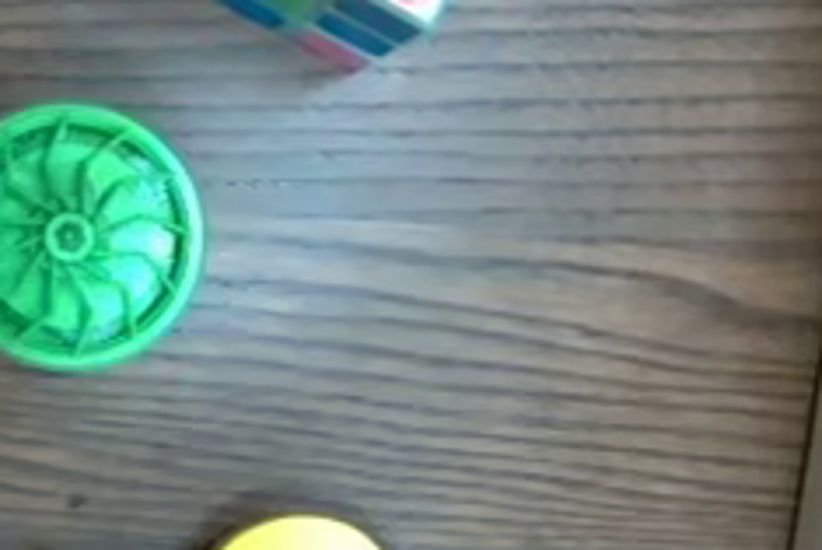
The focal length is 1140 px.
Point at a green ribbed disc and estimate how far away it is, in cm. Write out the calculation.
Position in the image: (71, 236)
Opposite edges: (68, 103), (68, 369)
Apparent size = 369 - 103 = 266 px
True size ~ 5.1 cm
Depth = focal length * true size / apparent size = 1140 * 5.1 / 266 = 21.9 cm
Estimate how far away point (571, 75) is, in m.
0.256
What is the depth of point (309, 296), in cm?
25.0
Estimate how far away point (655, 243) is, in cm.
26.4
